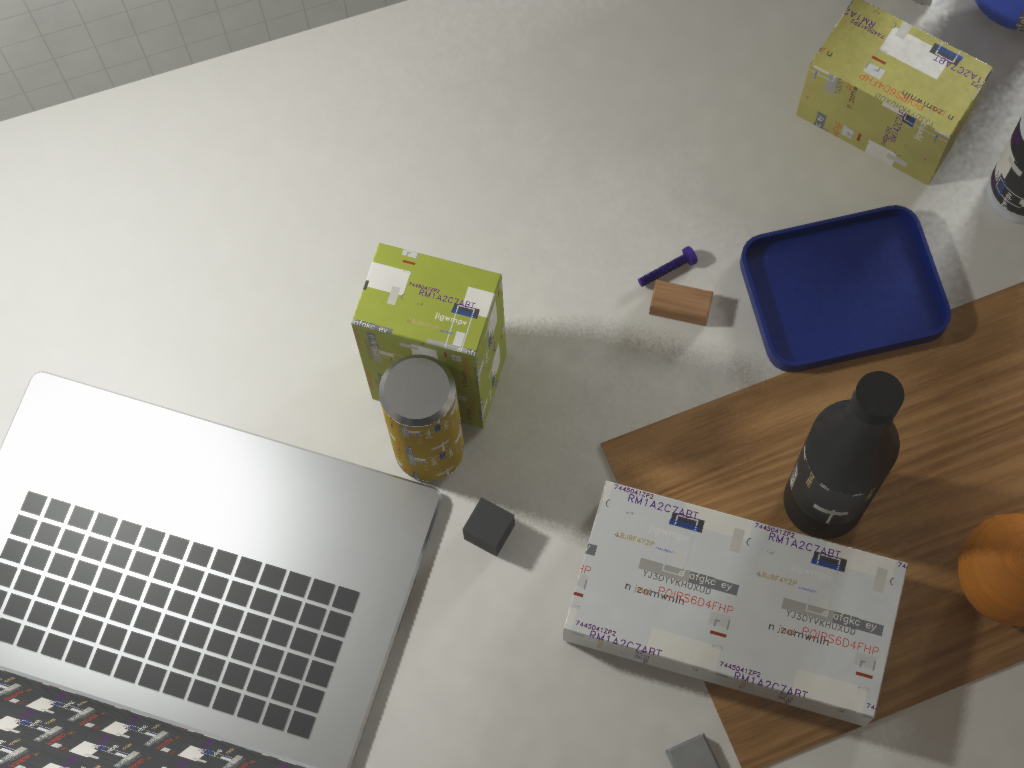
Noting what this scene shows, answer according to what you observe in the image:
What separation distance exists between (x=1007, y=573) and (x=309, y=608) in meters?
0.495

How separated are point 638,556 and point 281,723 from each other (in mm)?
280

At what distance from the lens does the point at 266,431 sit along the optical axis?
1.304 metres

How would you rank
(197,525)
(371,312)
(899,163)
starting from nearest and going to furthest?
(371,312), (197,525), (899,163)

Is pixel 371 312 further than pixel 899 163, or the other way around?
pixel 899 163

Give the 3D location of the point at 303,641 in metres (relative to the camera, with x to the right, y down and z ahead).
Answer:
(-0.151, 0.186, 1.233)

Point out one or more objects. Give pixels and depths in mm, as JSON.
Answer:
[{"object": "can", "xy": [422, 417], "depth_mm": 1163}, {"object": "box", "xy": [736, 603], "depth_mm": 1209}]

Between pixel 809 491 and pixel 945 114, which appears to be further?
pixel 945 114

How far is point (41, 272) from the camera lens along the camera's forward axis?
1.355 meters

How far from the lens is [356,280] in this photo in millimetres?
1347

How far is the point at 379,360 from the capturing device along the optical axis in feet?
4.012

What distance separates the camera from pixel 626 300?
4.383 ft

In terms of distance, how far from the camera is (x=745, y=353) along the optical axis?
4.326 feet

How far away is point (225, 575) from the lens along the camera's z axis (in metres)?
1.253

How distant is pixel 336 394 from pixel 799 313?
14.31 inches

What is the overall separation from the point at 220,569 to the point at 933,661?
52.2 centimetres

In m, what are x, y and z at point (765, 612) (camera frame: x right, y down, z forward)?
(0.179, 0.161, 1.206)

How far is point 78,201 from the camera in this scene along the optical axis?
4.514 feet
